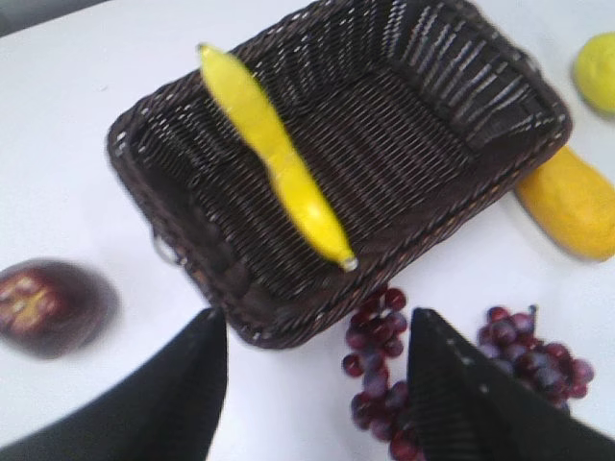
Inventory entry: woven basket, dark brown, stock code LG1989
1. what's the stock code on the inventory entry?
The stock code is LG1989.
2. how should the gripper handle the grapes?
Grip them lightly and lift slowly so they don't get crushed or come off the stem.
3. Taking 200 mm as the threshold, is the basket near <192, 259> beyond it from the camera? Answer in JSON.
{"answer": true}
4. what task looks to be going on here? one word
Sorting
5. Estimate depth: point <226, 421>. Measure in mm. Answer in JSON.
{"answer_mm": 363}
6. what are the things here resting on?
A plain white surface
